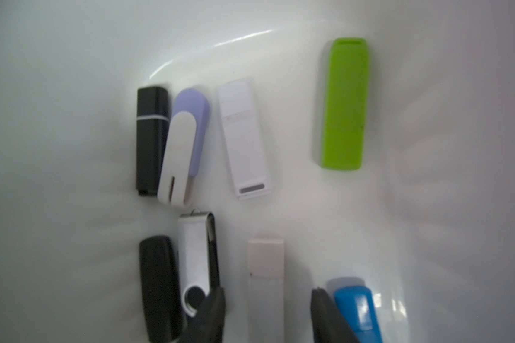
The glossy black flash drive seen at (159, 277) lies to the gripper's left.
